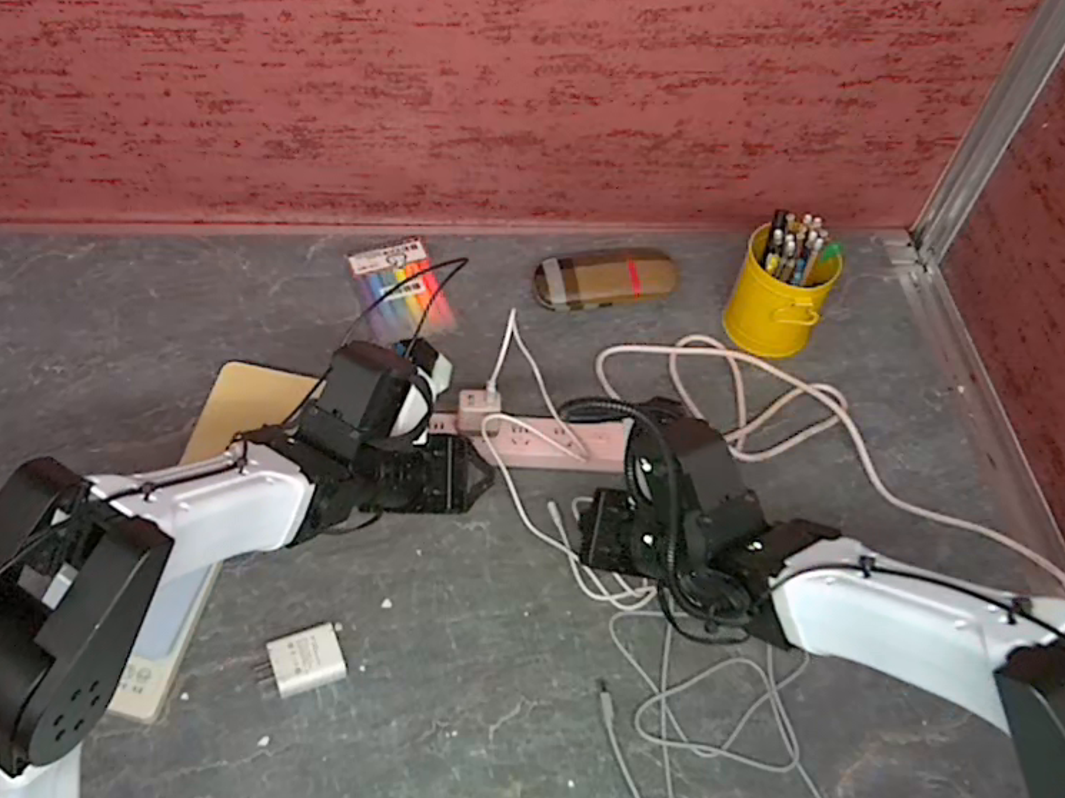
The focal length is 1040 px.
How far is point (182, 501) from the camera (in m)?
0.58
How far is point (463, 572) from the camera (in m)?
0.96
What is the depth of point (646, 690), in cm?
89.1
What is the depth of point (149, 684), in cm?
87.2
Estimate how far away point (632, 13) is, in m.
1.03
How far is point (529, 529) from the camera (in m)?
0.99
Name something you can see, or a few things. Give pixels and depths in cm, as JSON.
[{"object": "plaid brown glasses case", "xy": [561, 282], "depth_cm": 114.4}, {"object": "small white charger block", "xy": [308, 658], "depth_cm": 88.2}, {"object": "yellow metal pencil bucket", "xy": [768, 315], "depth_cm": 107.0}]
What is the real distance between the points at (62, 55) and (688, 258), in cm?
73.4
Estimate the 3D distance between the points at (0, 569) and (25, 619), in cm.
2.8
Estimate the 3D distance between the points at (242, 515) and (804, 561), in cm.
35.0
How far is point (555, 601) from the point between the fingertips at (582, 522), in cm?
7.8
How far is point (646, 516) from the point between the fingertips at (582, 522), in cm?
12.6
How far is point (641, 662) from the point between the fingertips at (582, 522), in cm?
12.9
